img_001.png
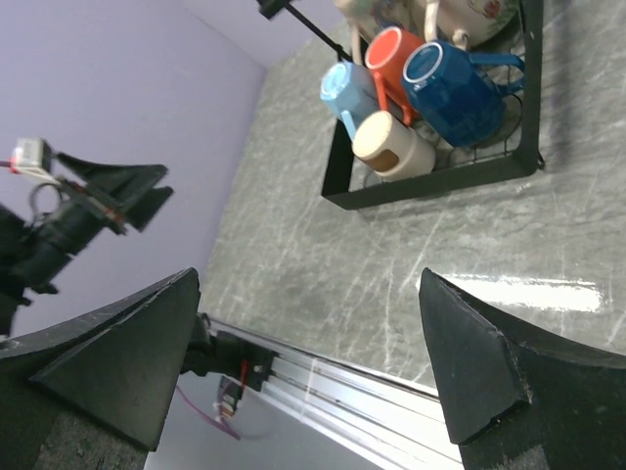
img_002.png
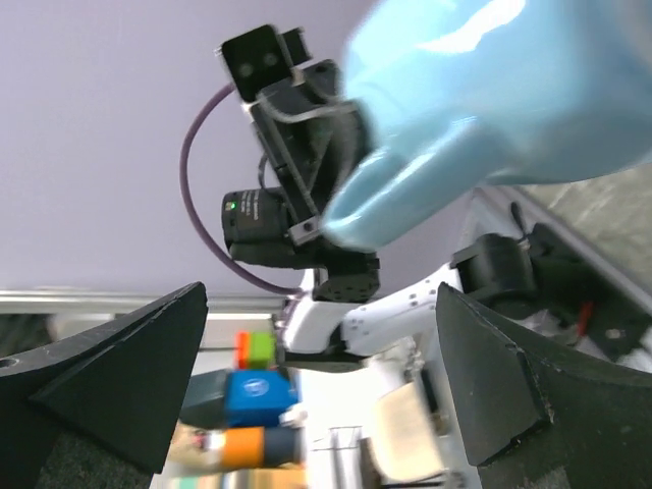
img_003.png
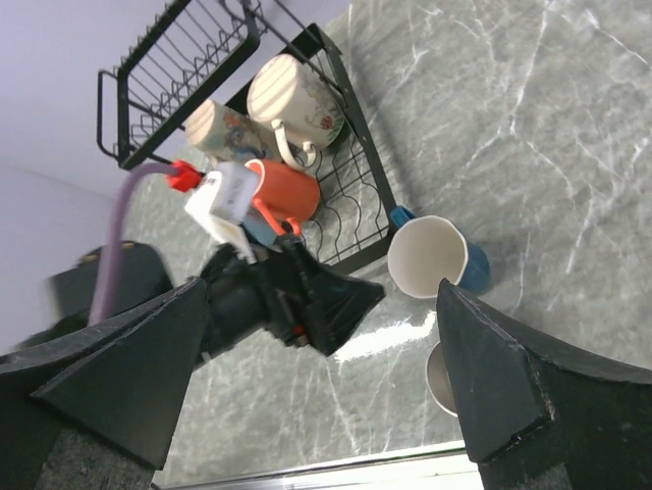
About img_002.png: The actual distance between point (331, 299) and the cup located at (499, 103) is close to 304 millimetres.
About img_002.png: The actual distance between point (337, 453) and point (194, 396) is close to 1035 millimetres.
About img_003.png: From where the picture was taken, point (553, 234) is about 429 millimetres away.
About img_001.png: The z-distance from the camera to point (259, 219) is 839 millimetres.
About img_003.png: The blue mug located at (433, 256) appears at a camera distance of 408 millimetres.
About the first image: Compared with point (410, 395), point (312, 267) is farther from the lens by 210 millimetres.
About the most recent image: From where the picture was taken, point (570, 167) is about 433 millimetres away.
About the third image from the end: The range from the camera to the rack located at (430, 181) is 452 millimetres.
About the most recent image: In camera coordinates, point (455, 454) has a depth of 440 millimetres.
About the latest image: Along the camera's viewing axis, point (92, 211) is 1025 millimetres out.
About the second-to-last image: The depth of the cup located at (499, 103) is 98 millimetres.
